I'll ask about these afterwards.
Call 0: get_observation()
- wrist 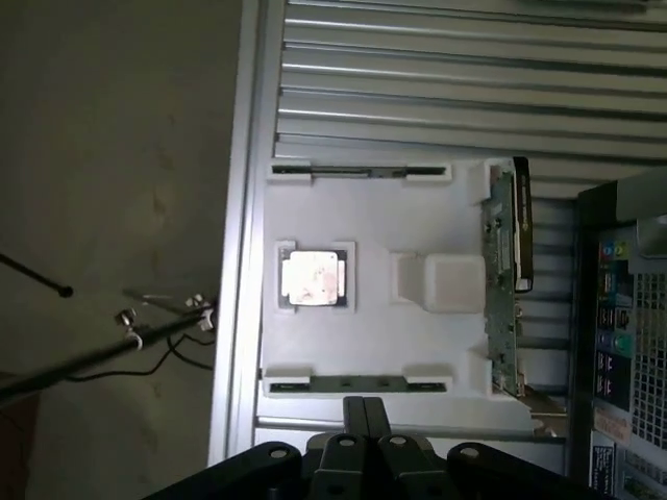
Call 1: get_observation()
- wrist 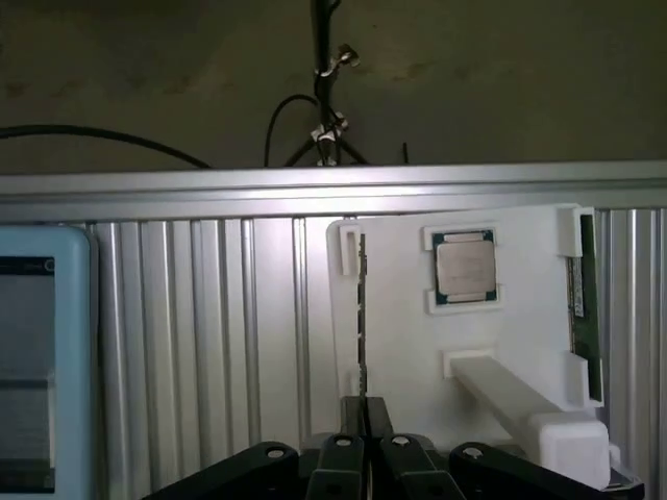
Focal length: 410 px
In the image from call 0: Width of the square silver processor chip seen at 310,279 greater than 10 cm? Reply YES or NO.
NO.
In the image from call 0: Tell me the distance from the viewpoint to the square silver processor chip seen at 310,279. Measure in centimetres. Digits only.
32.3
